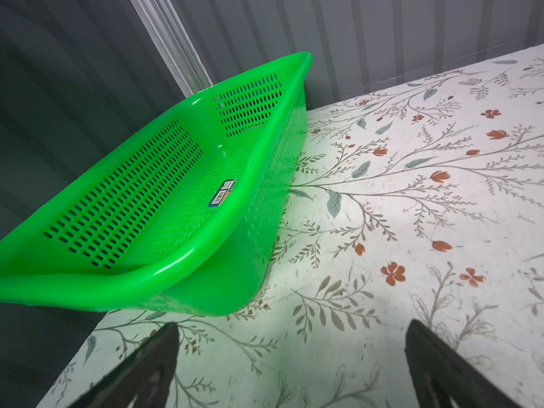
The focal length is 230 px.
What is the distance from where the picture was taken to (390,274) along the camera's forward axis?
0.515 feet

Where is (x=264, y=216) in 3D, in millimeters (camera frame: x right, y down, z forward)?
(-6, 10, 191)

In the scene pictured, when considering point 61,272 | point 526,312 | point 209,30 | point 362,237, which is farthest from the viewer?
point 209,30

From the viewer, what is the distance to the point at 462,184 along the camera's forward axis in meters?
0.18

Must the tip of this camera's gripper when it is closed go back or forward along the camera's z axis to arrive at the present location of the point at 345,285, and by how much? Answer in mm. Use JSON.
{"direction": "forward", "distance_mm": 72}

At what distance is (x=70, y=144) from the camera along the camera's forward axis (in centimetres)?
31.1

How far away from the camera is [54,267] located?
9.74 inches

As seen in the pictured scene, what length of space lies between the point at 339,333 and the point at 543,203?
0.541 ft

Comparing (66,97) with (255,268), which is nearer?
(255,268)

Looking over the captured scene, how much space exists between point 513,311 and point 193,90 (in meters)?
0.55

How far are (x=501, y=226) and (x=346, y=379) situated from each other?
14.2 cm

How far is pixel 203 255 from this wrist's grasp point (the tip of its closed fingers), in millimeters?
51

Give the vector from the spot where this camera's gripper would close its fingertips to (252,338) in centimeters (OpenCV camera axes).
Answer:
(-2.1, 4.1, 7.6)

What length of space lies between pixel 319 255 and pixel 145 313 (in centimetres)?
17.8

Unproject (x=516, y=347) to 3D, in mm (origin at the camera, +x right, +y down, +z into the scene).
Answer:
(123, 67, 105)

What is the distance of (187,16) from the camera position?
43.1cm

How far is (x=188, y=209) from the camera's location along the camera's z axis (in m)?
0.34

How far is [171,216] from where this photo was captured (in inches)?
13.54

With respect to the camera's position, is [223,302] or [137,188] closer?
[223,302]

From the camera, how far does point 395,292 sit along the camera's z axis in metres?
0.15

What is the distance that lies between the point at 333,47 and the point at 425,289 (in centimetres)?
38.9

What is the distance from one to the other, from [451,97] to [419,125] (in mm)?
67

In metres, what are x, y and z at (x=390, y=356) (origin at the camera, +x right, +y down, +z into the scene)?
(0.068, 0.082, 0.126)

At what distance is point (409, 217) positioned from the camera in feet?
0.60

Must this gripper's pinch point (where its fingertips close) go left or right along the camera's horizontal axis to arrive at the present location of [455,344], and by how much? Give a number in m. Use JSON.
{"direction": "right", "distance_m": 0.093}

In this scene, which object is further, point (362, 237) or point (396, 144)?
point (396, 144)

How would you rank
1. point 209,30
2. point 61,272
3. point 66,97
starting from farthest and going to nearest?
point 209,30, point 66,97, point 61,272
